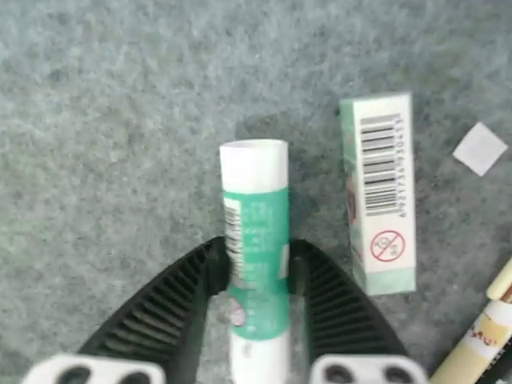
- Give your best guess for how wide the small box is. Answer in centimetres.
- 1.9 cm
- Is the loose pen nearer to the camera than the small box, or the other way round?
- The small box
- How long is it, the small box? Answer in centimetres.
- 5.9 cm
